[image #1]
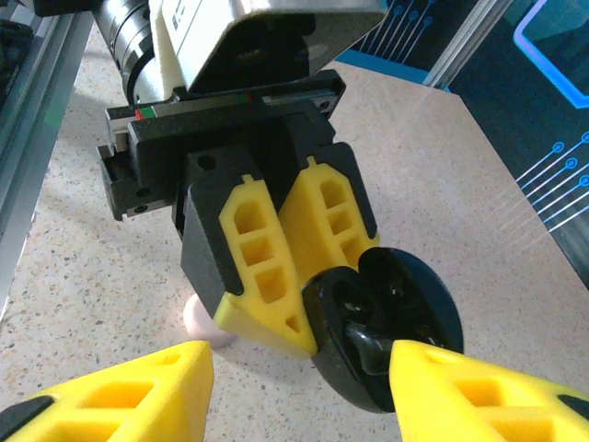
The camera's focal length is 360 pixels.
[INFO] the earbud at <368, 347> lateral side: right
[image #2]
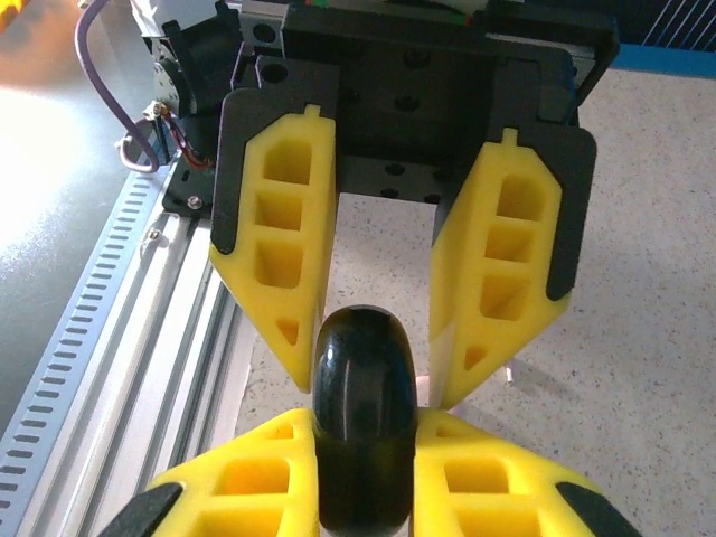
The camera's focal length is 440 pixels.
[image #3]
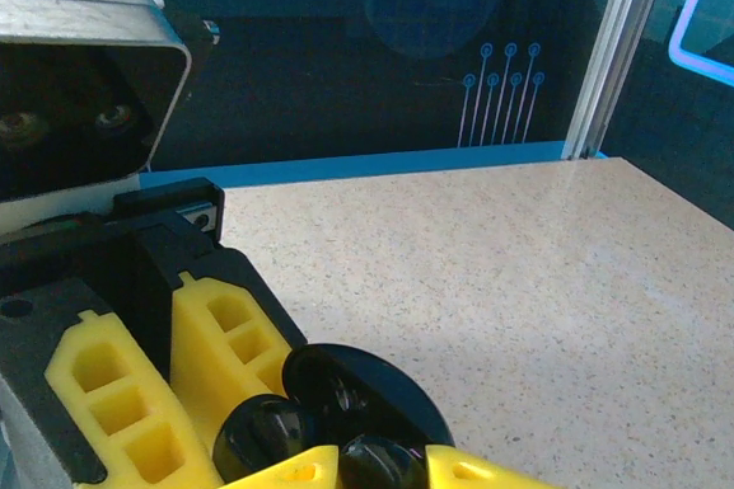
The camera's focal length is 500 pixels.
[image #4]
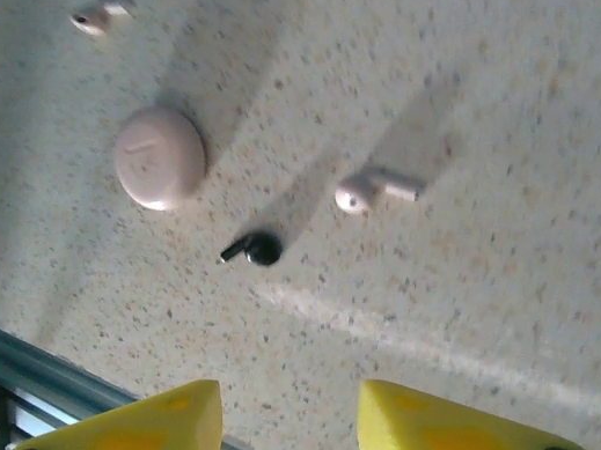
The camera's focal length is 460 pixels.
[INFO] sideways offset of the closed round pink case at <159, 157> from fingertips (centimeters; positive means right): -5.8
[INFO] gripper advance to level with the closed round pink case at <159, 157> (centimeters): 13.4
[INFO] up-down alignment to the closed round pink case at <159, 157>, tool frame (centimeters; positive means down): -1.1
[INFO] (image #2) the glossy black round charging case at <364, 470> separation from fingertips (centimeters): 1.9
